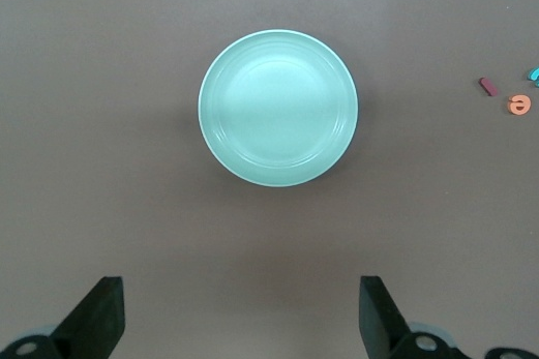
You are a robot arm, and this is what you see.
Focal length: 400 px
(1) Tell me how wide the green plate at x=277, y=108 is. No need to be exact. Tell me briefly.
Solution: Around 0.20 metres across.
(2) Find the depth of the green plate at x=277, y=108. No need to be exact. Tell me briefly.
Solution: 0.51 metres.
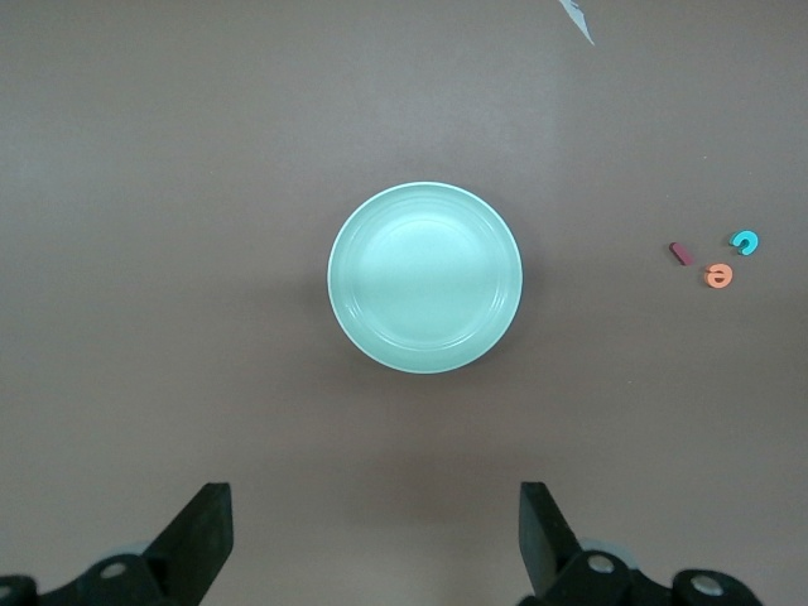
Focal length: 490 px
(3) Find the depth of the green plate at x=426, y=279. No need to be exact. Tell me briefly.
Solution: 0.52 metres.
